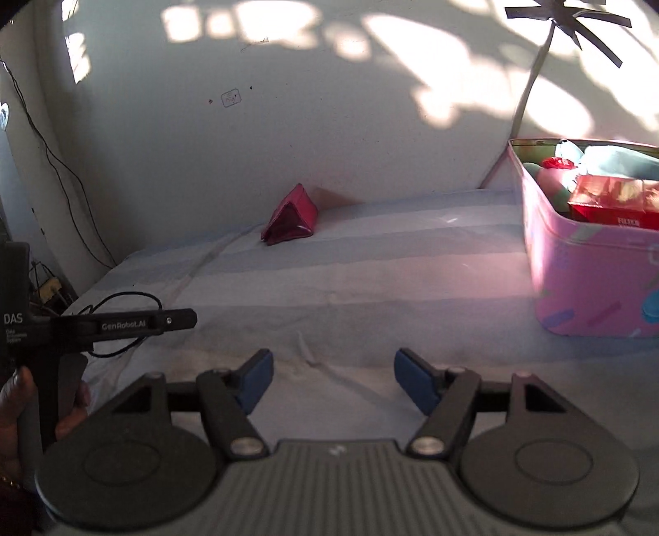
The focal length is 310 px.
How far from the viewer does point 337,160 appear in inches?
16.50

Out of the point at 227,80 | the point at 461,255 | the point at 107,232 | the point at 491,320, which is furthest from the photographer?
the point at 107,232

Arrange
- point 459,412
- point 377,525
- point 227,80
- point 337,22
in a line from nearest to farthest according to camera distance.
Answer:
point 377,525 < point 459,412 < point 337,22 < point 227,80

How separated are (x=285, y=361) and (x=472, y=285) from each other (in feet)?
0.474

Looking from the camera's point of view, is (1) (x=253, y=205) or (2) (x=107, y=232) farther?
(2) (x=107, y=232)

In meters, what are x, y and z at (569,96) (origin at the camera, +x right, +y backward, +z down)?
(0.314, -0.266, -0.255)

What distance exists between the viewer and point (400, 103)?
1.142 feet

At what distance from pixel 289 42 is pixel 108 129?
0.438 meters

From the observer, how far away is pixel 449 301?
0.206 meters

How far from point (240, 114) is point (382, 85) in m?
0.218

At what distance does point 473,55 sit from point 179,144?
487 mm

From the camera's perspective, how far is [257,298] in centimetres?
28.0

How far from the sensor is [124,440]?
4.8 cm

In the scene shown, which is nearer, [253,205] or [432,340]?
[432,340]

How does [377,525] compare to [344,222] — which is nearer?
[377,525]

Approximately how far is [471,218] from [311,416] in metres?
0.261

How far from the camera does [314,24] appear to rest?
300 millimetres

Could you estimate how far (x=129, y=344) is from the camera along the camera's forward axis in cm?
27.1

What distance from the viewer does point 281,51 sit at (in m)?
0.331

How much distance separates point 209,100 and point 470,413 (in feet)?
1.698

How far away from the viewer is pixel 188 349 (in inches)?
9.48

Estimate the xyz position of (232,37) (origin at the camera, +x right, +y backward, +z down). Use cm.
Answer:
(-15.5, -32.3, -36.4)

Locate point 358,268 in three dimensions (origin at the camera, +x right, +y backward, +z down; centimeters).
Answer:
(1.9, -27.6, -1.4)
